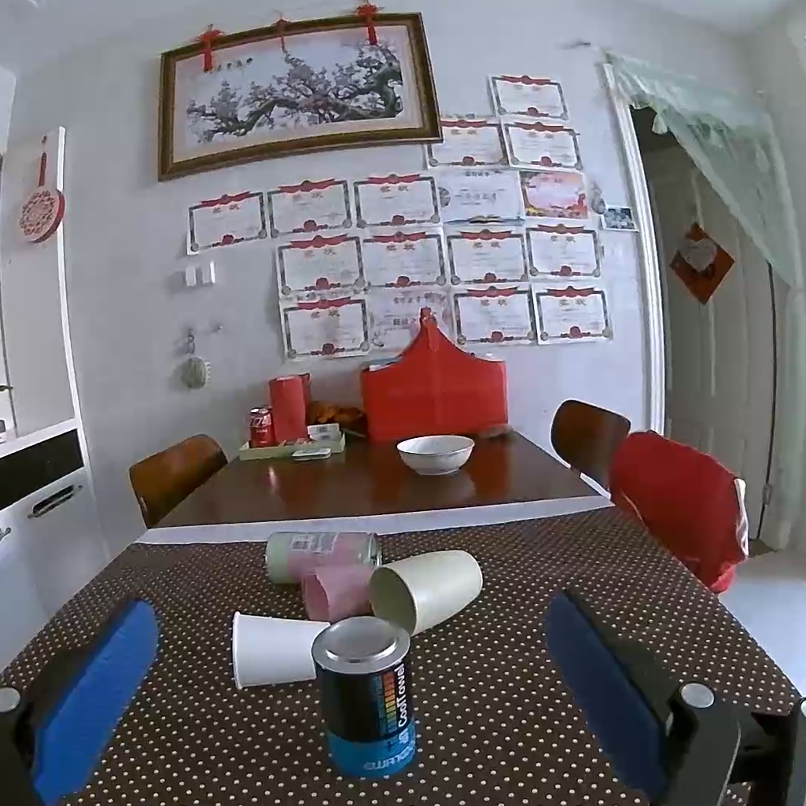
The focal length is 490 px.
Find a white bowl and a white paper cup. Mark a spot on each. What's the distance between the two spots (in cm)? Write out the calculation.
White bowl: at (424, 461), depth ≈ 100.7 cm
White paper cup: at (415, 593), depth ≈ 44.3 cm
Gap in the image plane ≈ 15.1 cm
Depth gap = 100.7 - 44.3 = 56.4 cm
Distance = √(gap in the image plane² + depth gap²) = √(15.1² + 56.4²) = 58.4 cm
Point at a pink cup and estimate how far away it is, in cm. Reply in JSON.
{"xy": [336, 593], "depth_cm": 49.0}
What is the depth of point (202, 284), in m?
1.496
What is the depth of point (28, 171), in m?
1.367
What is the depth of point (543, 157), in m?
1.326
